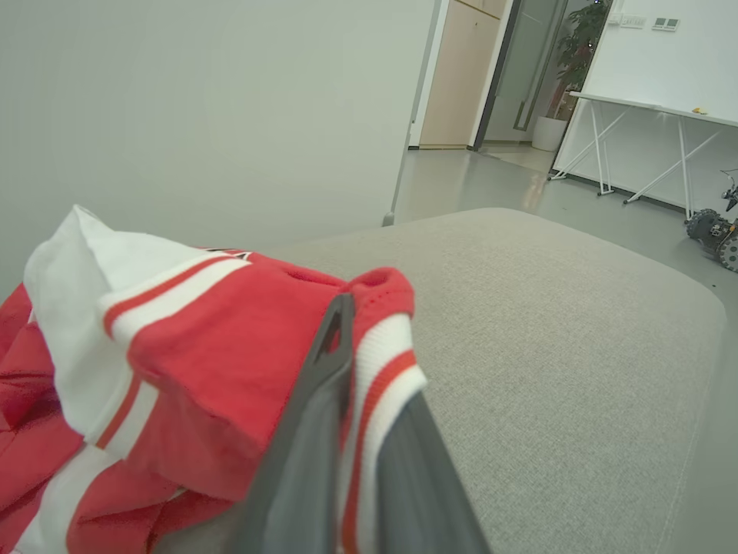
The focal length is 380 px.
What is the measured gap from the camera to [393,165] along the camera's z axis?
40.85 inches

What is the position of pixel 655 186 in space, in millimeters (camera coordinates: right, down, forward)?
(2176, -688, 2967)

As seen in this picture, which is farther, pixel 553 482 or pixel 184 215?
pixel 184 215

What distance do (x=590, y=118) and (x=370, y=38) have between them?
3085mm

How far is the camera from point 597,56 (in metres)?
2.998

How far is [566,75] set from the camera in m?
4.135

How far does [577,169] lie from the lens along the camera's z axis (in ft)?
10.975

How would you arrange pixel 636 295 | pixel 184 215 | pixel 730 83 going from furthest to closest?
1. pixel 730 83
2. pixel 184 215
3. pixel 636 295

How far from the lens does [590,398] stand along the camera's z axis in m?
0.357

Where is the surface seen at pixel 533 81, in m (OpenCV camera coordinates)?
(1.780, -2.121, 4.177)

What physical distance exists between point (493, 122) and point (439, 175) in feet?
5.118

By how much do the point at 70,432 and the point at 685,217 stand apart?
3.716 metres

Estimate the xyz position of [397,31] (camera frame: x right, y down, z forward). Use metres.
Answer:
(0.065, -0.558, 0.854)

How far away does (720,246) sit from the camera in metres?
2.097

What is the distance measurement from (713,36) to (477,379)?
3482 millimetres

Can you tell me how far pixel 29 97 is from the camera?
1.523 feet

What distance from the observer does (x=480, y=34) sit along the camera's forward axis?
3.308 m

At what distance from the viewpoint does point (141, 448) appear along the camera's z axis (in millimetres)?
125

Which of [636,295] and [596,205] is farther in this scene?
[596,205]

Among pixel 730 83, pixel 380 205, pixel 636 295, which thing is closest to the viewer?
pixel 636 295

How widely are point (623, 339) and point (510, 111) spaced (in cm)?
429.5

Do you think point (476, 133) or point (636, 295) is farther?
point (476, 133)

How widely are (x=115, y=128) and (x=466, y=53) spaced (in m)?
3.465
